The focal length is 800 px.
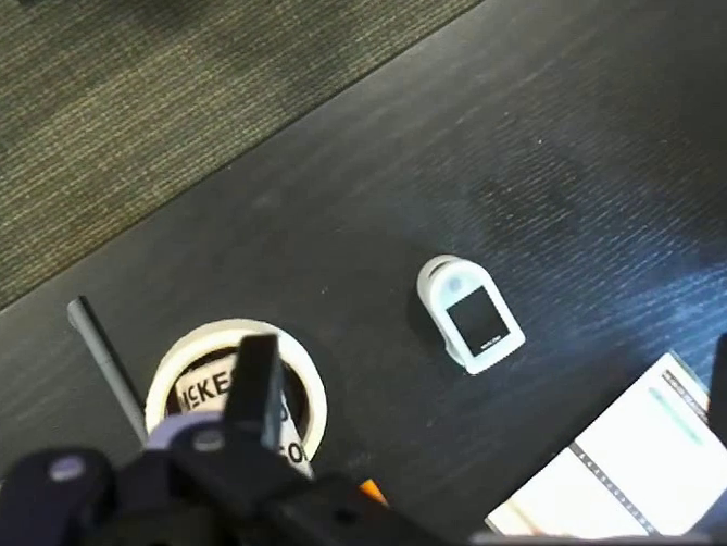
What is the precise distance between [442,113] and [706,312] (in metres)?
0.204

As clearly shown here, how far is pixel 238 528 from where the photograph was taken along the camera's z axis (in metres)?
0.099

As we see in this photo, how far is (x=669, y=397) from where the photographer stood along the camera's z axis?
0.483m

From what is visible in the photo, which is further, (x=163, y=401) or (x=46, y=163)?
(x=46, y=163)

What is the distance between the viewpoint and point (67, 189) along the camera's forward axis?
1.105 m

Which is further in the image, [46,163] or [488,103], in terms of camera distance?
[46,163]

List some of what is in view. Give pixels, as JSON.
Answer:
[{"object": "ring", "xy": [233, 331]}]

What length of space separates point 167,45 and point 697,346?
0.852 meters

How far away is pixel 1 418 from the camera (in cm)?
42.7

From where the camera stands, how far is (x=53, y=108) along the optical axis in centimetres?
108.6

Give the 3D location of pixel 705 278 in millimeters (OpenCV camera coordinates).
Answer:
(206, 4, 483)

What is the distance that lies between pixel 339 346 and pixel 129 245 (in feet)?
0.418

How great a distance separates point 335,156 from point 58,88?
2.572 ft

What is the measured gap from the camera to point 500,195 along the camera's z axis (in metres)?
0.453

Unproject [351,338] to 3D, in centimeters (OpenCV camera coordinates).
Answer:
(-0.7, 3.7, 45.0)

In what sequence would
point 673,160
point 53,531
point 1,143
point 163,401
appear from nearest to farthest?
point 53,531, point 163,401, point 673,160, point 1,143

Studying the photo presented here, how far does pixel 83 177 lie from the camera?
1.105 meters

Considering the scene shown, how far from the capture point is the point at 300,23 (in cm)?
112.6
